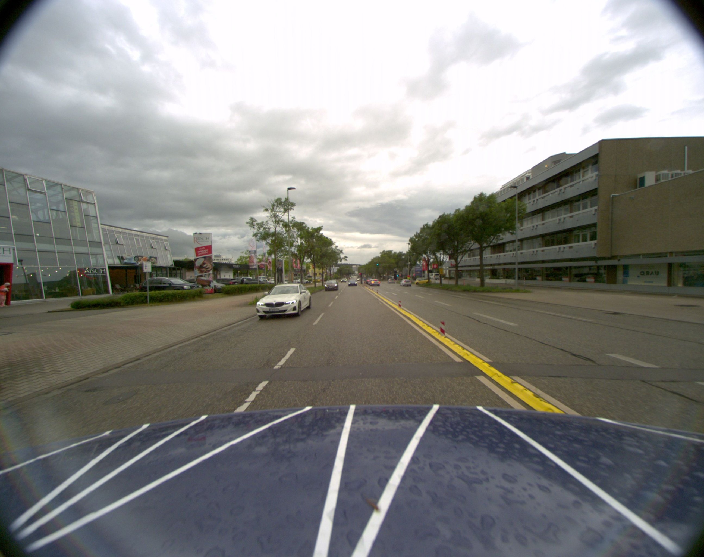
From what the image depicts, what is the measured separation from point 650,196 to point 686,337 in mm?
27436

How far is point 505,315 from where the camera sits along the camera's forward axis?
36.1 ft

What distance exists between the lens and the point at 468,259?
212 feet

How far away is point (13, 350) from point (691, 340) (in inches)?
689

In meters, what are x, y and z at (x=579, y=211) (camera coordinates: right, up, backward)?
(27.71, 8.50, -30.24)

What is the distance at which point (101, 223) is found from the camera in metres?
24.8

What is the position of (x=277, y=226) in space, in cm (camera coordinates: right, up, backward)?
(-557, 403, -1810)

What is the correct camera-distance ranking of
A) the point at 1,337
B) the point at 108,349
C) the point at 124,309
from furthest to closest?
the point at 124,309 > the point at 1,337 > the point at 108,349

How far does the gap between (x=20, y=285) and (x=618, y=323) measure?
39.5 meters

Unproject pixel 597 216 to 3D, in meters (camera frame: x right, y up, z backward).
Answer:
(27.70, 7.33, -28.10)

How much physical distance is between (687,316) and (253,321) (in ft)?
59.1

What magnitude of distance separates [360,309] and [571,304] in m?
12.7

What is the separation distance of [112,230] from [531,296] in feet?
148

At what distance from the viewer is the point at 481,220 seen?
2926cm

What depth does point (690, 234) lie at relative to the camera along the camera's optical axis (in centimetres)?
2110

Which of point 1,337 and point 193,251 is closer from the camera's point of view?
point 1,337

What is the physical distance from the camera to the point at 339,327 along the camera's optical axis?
28.8 feet

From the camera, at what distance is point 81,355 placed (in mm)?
5759

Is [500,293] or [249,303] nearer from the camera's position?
[249,303]

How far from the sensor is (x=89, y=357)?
563 cm

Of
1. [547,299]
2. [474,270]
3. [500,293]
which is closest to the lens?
[547,299]

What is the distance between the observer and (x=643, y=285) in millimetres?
24741

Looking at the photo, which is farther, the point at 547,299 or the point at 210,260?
the point at 210,260
